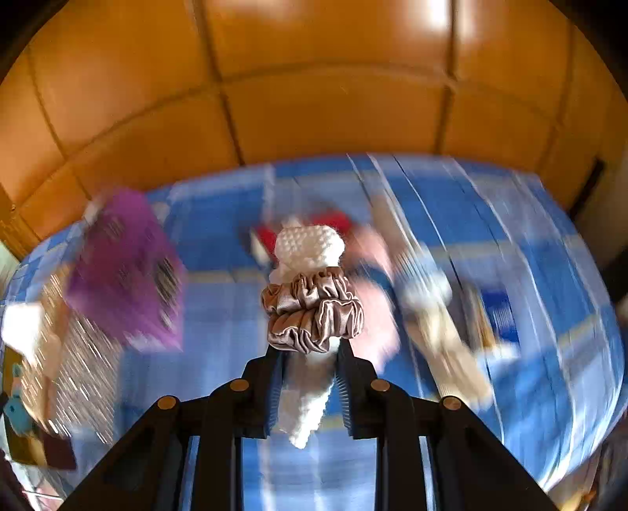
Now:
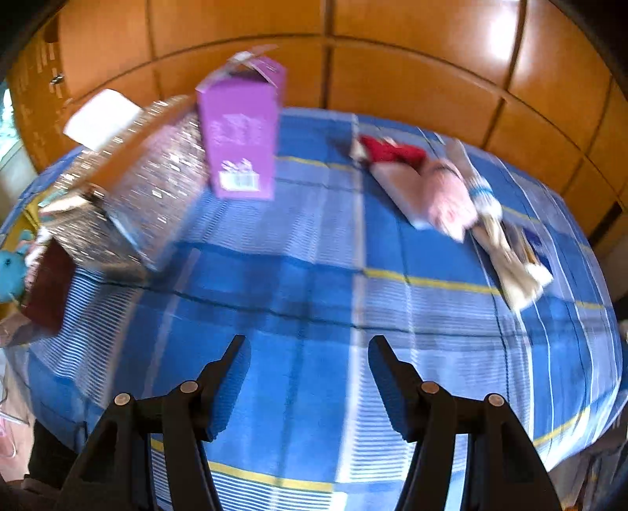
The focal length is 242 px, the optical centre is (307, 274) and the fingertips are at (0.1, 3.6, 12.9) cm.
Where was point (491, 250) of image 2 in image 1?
[428, 359]
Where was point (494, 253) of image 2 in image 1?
[431, 363]
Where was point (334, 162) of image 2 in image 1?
[239, 267]
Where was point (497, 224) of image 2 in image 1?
[437, 315]
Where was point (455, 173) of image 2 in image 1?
[373, 269]
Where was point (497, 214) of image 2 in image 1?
[440, 297]
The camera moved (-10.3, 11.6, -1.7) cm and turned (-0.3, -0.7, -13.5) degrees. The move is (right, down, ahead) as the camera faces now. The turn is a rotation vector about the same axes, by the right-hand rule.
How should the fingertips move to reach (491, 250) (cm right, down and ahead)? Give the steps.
Same point in image 1: (428, 359)
Lens distortion: too large to triangulate
Depth ≈ 19.5 cm
Right of the camera ≈ 18.9 cm
Down from the camera ≈ -2.5 cm
Offset = (right, down, depth) - fingertips = (18.9, -2.5, 19.5) - (0.1, 3.6, 12.9) = (18.8, -6.1, 6.6) cm
Would the fingertips close on that exact spot? no
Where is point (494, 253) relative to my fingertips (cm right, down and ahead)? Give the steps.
Same point in image 1: (431, 363)
Lens distortion: too large to triangulate
Depth ≈ 19.2 cm
Right of the camera ≈ 19.0 cm
Down from the camera ≈ -2.2 cm
Offset = (right, down, depth) - fingertips = (19.0, -2.2, 19.2) - (0.1, 3.6, 12.9) = (18.9, -5.8, 6.3) cm
Would the fingertips close on that exact spot? no
